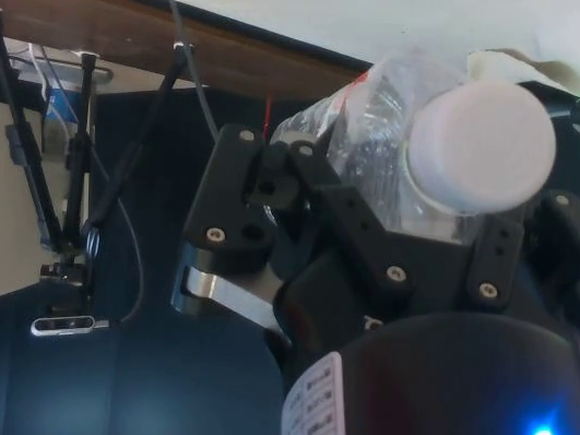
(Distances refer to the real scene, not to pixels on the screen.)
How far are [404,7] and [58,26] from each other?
58.7 centimetres

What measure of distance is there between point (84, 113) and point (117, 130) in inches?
24.68

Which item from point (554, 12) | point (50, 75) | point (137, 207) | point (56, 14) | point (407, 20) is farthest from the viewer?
point (137, 207)

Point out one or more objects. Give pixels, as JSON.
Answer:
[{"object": "white cap", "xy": [481, 145]}]

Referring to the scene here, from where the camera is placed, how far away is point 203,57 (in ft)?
3.41

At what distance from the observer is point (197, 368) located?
1.77 metres

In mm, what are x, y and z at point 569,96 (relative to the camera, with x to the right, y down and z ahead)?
(275, -119, 653)

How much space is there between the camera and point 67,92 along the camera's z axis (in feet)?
4.91

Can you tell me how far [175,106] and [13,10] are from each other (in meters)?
0.74

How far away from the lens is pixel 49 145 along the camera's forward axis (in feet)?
4.79

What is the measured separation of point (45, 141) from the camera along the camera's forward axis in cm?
144.5

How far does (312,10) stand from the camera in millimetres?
599

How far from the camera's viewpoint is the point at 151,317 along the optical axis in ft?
5.99

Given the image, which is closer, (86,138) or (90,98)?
(86,138)

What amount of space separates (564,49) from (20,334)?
1923 mm

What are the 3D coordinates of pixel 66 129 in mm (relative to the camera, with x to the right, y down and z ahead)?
(-513, -202, 1549)

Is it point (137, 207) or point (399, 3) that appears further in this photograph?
point (137, 207)

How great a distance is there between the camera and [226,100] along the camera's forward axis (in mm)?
1507
